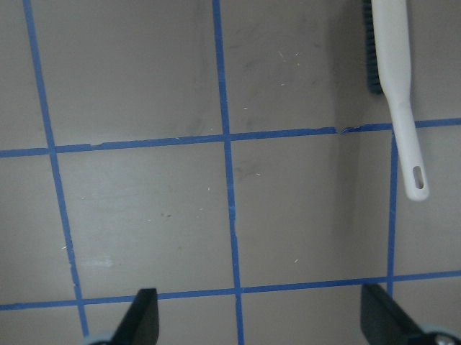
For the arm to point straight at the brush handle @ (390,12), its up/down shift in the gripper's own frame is 220 mm up.
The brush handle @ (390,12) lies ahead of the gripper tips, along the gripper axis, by 251 mm.
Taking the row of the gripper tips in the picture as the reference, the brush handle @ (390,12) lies above it.
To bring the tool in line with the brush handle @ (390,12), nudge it right.
